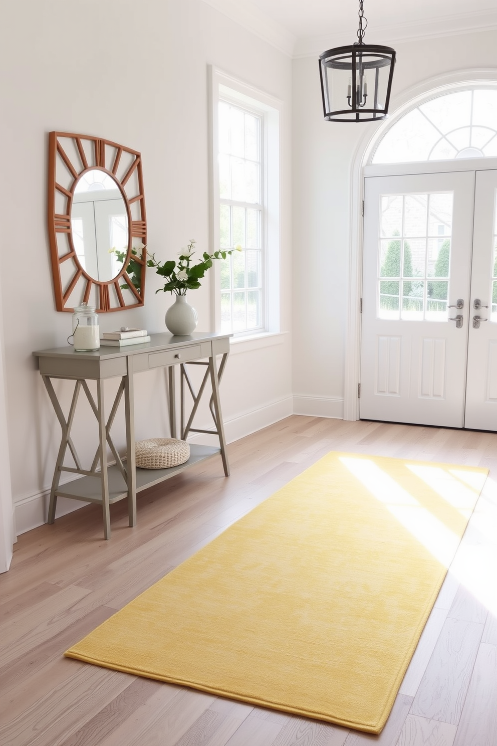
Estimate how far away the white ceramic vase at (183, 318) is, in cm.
381.1
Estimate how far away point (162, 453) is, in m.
3.605
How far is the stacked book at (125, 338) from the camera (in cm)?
333.8
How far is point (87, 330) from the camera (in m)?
3.145
